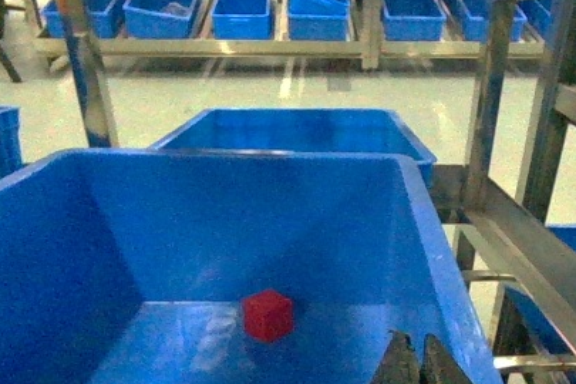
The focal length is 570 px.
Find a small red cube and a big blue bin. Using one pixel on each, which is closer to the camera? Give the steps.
Small red cube: at (266, 310), depth ≈ 54.6 cm
Big blue bin: at (316, 131), depth ≈ 98.5 cm
Comparison: 54.6 < 98.5
Closer to the camera: small red cube
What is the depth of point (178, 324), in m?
0.577
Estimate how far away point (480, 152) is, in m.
0.995
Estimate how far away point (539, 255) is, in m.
0.782
